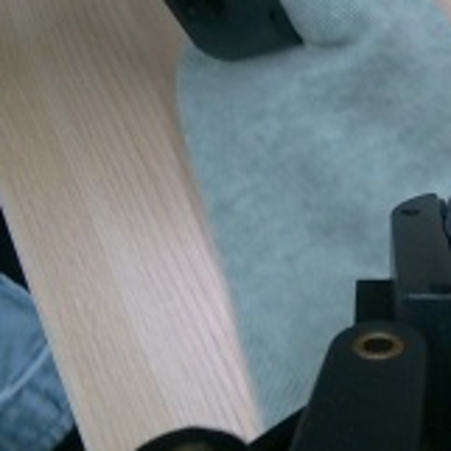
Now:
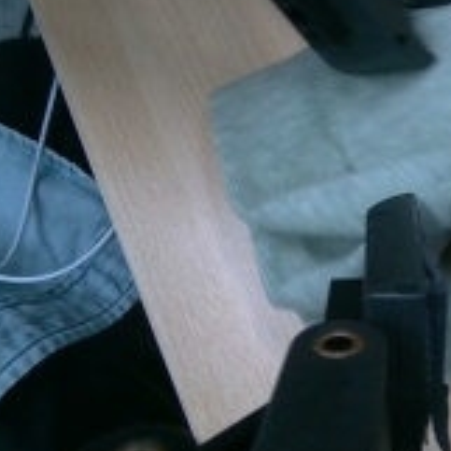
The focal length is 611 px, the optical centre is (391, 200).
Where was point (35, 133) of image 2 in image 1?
out of view
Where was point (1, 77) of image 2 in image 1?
out of view
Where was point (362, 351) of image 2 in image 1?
on the gripper
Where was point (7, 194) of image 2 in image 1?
out of view
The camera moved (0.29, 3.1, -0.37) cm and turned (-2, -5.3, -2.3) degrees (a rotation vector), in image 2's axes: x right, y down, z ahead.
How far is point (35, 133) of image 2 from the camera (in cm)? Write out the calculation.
Same point in image 1: out of view, so can't triangulate
Estimated depth ≈ 26.5 cm
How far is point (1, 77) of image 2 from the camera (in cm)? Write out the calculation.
Same point in image 1: out of view, so can't triangulate
Estimated depth ≈ 28.4 cm
